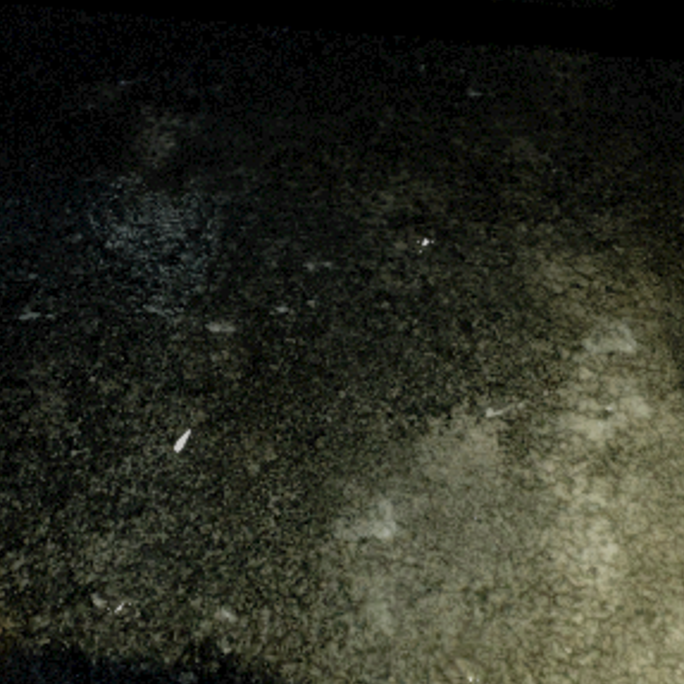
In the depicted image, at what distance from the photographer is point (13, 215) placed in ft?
13.7

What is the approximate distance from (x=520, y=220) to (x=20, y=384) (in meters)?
2.90

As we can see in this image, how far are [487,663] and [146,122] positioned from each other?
3.68 metres

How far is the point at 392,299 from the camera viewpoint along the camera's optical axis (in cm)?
407

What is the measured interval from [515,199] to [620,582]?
7.57 ft

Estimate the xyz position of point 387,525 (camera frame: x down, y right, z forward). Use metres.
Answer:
(0.78, 0.17, 3.27)

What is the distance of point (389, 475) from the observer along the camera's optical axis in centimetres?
342

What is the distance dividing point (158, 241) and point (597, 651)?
285 centimetres

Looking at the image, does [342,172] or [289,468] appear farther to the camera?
[342,172]

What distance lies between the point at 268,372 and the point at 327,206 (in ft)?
4.13

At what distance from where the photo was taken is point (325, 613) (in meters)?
3.00

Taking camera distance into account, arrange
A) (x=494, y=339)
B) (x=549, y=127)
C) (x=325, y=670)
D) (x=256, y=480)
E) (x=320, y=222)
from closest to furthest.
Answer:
(x=325, y=670) < (x=256, y=480) < (x=494, y=339) < (x=320, y=222) < (x=549, y=127)

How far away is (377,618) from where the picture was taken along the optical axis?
302 centimetres

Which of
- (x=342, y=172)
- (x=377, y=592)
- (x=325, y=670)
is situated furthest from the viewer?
(x=342, y=172)

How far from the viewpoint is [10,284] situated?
384 cm

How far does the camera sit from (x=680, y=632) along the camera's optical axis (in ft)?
10.3

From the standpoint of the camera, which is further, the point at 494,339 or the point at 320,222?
the point at 320,222

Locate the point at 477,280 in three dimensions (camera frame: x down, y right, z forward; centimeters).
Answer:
(-33, 70, 423)

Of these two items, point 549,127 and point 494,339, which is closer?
point 494,339

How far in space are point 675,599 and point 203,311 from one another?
243 centimetres

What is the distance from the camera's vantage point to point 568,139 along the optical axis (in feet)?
16.7

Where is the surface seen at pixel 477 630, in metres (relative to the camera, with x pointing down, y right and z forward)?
(1.12, 0.50, 3.05)

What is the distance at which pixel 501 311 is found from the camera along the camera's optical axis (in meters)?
4.10
